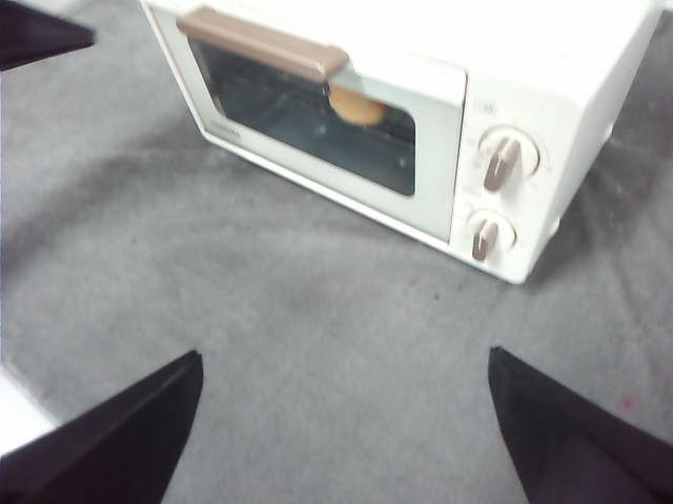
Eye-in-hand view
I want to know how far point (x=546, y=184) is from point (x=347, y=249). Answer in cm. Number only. 20.4
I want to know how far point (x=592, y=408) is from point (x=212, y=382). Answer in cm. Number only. 34.0
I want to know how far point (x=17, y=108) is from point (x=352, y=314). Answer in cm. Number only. 55.9
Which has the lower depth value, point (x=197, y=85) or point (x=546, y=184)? point (x=546, y=184)
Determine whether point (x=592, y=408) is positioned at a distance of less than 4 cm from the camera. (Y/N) N
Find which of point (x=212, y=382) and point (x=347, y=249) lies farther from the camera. point (x=347, y=249)
